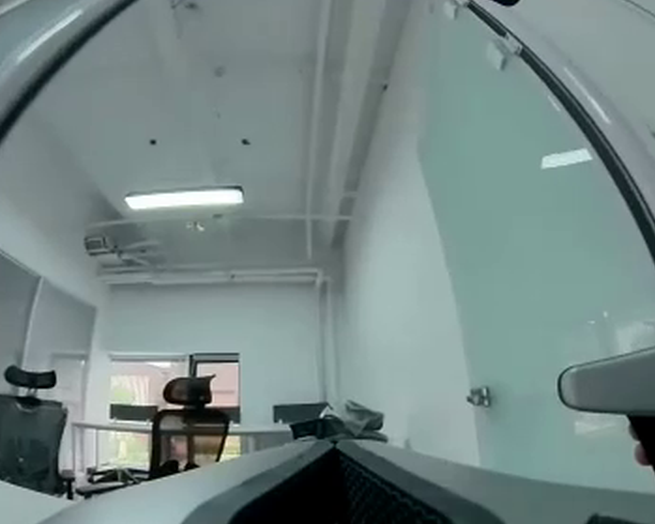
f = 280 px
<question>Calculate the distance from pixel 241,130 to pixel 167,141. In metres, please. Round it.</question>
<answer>0.9 m</answer>
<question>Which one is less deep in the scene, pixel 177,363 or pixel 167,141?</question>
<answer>Pixel 167,141</answer>
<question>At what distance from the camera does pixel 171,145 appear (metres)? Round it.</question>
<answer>2.9 m</answer>
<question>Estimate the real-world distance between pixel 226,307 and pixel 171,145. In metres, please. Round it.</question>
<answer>2.4 m</answer>
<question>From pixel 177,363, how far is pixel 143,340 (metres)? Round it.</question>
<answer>0.7 m</answer>
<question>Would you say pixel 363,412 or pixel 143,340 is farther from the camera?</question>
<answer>Pixel 143,340</answer>
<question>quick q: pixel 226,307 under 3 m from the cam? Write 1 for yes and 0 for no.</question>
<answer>0</answer>
